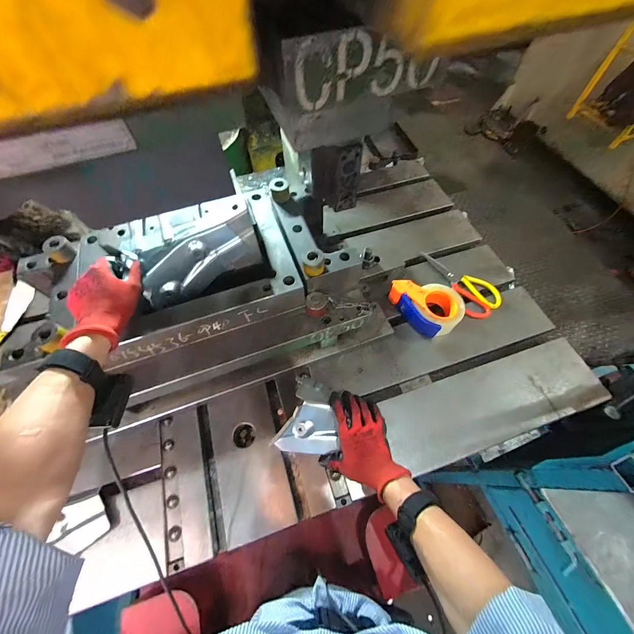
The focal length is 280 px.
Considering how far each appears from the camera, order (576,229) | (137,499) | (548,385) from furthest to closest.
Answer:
(576,229) → (548,385) → (137,499)

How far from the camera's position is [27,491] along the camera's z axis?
0.254 meters

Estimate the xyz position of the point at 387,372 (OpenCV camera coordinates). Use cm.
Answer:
(15.6, 12.1, 62.3)

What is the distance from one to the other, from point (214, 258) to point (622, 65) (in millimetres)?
2695

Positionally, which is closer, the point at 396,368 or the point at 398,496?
the point at 398,496

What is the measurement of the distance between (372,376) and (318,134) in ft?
1.549

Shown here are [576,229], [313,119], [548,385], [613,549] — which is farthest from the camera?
[576,229]

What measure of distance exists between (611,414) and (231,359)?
2.448ft

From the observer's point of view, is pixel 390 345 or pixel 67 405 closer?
pixel 67 405

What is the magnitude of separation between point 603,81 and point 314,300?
2.586 metres

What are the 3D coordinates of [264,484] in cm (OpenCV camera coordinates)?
(-9.8, 31.5, 53.3)

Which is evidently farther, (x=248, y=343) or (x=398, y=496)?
(x=248, y=343)

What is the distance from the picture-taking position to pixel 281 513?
508 mm

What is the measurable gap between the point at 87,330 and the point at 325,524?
0.548m

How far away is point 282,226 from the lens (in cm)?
56.4

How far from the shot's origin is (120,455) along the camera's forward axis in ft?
1.865

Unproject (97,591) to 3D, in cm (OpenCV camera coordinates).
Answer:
(-35.1, 44.0, 45.5)

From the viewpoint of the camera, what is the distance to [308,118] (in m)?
0.280

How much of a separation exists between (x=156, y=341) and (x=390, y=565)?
1.767 feet

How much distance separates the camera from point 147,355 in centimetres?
49.0

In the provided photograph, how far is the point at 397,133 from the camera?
145.8 centimetres

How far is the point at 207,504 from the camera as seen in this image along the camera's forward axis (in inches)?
20.46

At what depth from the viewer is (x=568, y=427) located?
2.122 feet
